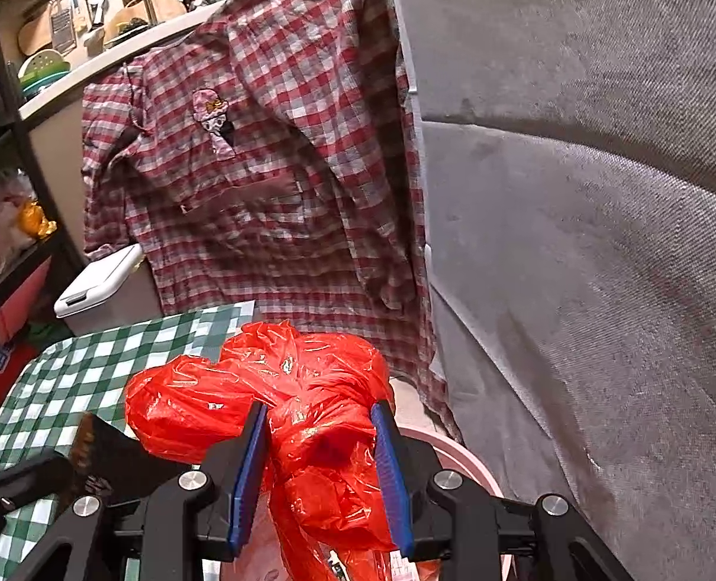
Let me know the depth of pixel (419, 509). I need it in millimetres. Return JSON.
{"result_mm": 67}

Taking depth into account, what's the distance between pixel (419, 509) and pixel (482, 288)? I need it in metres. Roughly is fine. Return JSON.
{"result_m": 0.26}

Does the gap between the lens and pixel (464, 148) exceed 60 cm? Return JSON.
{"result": false}

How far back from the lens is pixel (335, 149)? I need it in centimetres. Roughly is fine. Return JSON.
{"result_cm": 43}

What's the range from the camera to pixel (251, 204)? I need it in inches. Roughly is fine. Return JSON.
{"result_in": 26}

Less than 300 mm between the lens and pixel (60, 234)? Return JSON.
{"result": false}

